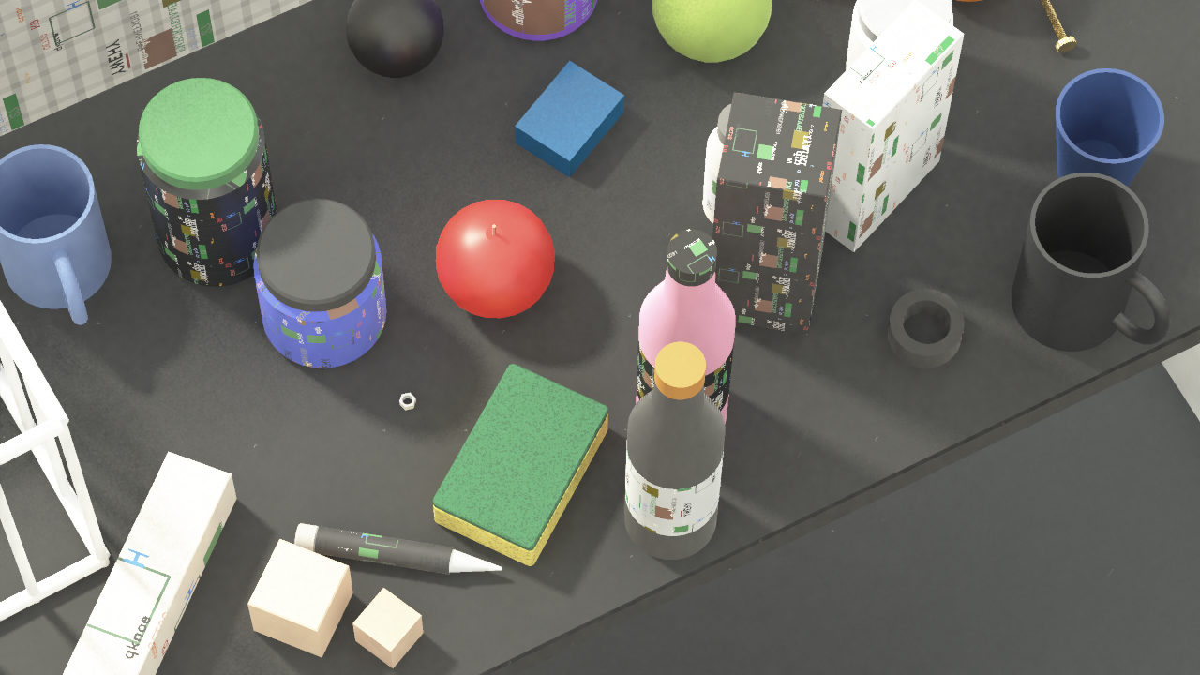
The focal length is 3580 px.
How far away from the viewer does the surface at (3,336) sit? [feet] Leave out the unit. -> 7.0
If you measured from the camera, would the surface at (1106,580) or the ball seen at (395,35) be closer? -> ball seen at (395,35)
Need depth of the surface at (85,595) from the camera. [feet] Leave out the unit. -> 7.5
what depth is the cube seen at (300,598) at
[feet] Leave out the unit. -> 7.3
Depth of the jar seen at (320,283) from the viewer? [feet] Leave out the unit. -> 7.5
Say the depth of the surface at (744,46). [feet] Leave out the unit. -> 8.0
